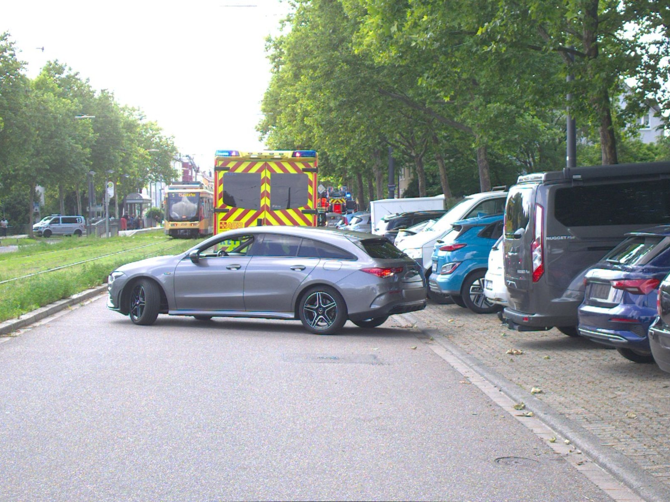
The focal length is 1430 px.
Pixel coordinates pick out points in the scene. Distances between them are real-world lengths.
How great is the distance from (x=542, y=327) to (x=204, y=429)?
6999 mm

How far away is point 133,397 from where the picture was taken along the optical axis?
12186 mm

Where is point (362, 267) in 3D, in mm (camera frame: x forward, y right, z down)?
(19032, 366, 214)

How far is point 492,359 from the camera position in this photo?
1592 cm

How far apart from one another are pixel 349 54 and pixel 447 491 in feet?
162

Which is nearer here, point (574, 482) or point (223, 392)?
point (574, 482)

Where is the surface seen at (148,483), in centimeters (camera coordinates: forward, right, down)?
(837, -109, 135)

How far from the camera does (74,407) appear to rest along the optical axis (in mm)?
11447

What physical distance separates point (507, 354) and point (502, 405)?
4.08 meters

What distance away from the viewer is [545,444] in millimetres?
10075

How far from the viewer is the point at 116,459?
915 cm

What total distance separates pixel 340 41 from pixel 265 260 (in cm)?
3923

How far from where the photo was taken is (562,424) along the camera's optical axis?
35.4ft

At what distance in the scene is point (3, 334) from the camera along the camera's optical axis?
1739cm

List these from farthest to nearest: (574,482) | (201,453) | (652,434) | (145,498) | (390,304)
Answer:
1. (390,304)
2. (652,434)
3. (201,453)
4. (574,482)
5. (145,498)

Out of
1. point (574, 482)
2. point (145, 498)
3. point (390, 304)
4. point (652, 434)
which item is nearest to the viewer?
point (145, 498)

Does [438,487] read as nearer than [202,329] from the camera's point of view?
Yes

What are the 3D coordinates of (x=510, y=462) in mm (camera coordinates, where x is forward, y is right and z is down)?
(9279, 1135, 1360)

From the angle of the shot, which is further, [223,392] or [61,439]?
[223,392]

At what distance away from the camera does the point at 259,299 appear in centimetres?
1948

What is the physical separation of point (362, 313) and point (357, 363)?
356cm

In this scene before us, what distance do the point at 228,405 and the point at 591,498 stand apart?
14.4 feet

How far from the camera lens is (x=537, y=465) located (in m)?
9.21
